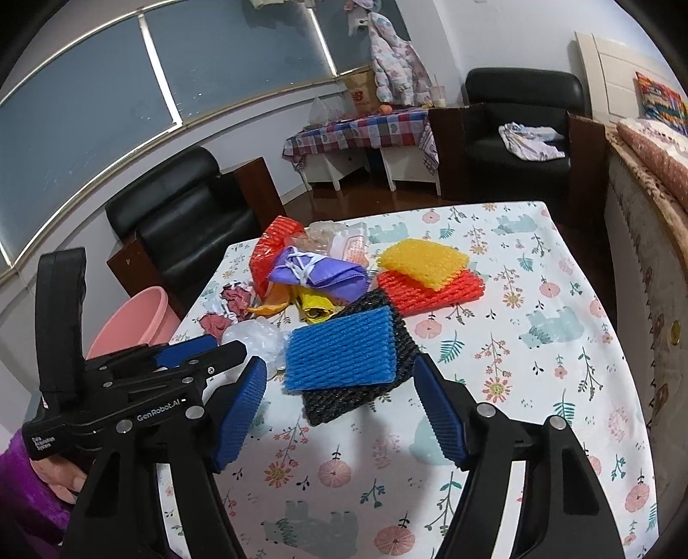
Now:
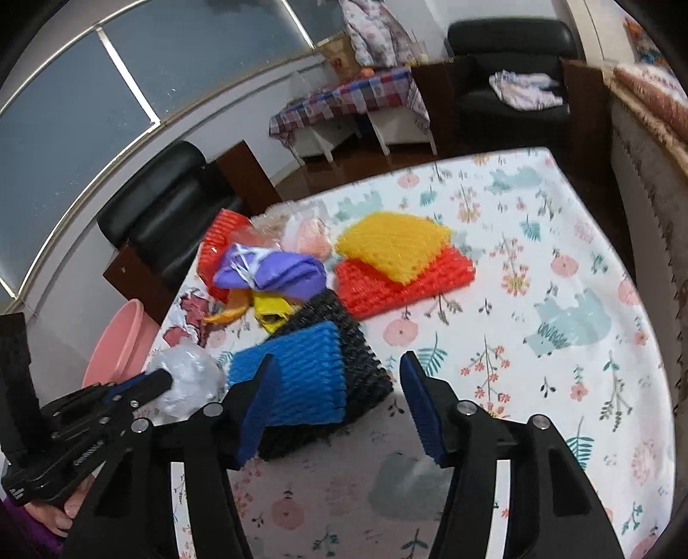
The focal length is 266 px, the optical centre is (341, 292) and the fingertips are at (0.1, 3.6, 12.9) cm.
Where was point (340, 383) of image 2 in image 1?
[393, 353]
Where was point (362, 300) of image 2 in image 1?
[402, 300]
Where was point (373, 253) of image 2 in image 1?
[412, 267]
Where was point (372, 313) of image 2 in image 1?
[408, 312]
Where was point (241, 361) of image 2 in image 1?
[303, 338]
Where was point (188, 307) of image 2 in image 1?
[231, 297]
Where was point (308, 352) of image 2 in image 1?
[370, 327]
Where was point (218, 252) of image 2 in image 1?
[272, 251]
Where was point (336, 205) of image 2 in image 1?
[368, 230]
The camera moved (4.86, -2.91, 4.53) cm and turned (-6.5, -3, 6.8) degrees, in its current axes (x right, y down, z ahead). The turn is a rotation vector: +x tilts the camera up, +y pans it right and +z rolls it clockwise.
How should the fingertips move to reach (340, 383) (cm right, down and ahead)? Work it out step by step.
Match in image 1: (393, 353)
Lens distortion: small
Corrected for the turn = (393, 353) rotated by (6.5, 3, -6.8) degrees = (412, 315)
Disparity in x = 412 - 340 = 72 px
Pixels from centre = 412 - 341 = 71 px
Depth = (focal length · move right - pixels from centre · move ahead) / disparity = (266 · 4.86 - 71 · 4.53) / 72 = (1292.76 - 321.63) / 72 = 971.13 / 72 = 13.5 cm
Right of the camera ≈ -0.1 cm
Down from the camera ≈ 4.8 cm
Offset = (right, down, depth) - fingertips = (-0.1, 4.8, 13.5) - (0.1, 3.6, 12.9) = (-0.2, 1.2, 0.6) cm
Between the fingers? maybe
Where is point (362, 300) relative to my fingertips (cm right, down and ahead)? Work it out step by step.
Match in image 1: (402, 300)
Lens distortion: small
Corrected for the turn = (402, 300) rotated by (6.5, 3, -6.8) degrees = (416, 261)
Disparity in x = 416 - 362 = 54 px
Pixels from centre = 416 - 341 = 75 px
Depth = (focal length · move right - pixels from centre · move ahead) / disparity = (266 · 4.86 - 75 · 4.53) / 54 = (1292.76 - 339.75) / 54 = 953.01 / 54 = 17.6 cm
Right of the camera = (x - centre x) · depth / focal length = (362 - 341) · 17.6 / 266 = 1.4 cm
Down from the camera = (y - centre y) · depth / focal length = (300 - 292) · 17.6 / 266 = 0.5 cm
Offset = (right, down, depth) - fingertips = (1.4, 0.5, 17.6) - (0.1, 3.6, 12.9) = (1.3, -3.1, 4.7) cm
Between the fingers? no
